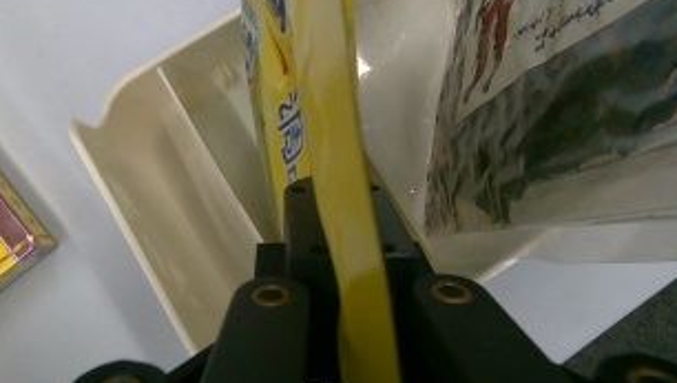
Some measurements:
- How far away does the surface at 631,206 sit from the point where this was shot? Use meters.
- approx. 0.10 m
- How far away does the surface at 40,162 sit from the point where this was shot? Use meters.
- approx. 0.24 m
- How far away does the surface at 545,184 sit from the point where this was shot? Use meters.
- approx. 0.12 m
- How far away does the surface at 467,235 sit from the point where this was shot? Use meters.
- approx. 0.17 m
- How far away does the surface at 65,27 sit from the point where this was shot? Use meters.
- approx. 0.24 m
